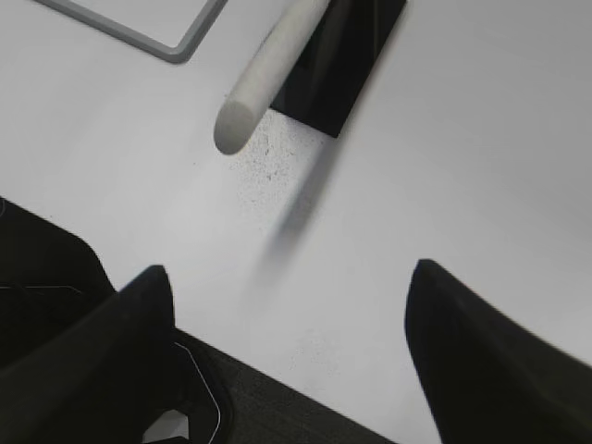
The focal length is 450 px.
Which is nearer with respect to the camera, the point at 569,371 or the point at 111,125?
the point at 569,371

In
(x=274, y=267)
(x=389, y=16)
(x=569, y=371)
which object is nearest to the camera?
(x=569, y=371)

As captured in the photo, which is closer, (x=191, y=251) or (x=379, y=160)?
(x=191, y=251)

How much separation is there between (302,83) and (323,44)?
0.129ft

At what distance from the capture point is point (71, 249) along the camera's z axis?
1.086 ft

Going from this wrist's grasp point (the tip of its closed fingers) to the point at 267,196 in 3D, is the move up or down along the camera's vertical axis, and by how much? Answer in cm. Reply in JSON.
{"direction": "up", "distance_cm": 3.2}

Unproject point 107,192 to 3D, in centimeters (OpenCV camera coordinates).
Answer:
(-14.3, -0.9, 34.3)

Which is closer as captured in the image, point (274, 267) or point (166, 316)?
point (166, 316)

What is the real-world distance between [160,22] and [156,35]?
0.013 metres

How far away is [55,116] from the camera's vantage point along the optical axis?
0.358 meters

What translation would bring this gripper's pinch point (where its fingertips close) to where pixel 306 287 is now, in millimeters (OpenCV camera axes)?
(8, 35, 211)

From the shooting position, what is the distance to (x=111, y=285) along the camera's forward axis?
0.326 m

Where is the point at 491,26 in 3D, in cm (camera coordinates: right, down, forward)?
(17.1, -15.8, 40.4)

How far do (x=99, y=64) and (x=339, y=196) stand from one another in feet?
0.732

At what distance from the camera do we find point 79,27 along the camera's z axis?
381 mm

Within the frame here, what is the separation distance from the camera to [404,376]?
318mm

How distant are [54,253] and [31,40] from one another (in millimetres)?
181

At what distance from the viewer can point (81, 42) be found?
37.7 cm

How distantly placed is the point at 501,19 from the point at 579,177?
0.154 metres

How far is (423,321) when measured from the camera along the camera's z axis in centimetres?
11.0

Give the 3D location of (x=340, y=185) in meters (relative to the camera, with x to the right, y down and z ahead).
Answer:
(0.034, -0.015, 0.356)

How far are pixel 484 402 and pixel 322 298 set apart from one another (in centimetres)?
25.3

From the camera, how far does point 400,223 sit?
1.147 ft

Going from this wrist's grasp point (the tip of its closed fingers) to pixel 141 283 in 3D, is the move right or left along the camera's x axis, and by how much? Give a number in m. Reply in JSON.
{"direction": "left", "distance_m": 0.034}

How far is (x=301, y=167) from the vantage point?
358mm

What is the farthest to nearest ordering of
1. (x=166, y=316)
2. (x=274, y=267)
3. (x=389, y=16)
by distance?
(x=389, y=16) → (x=274, y=267) → (x=166, y=316)

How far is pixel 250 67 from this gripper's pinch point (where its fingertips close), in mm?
132
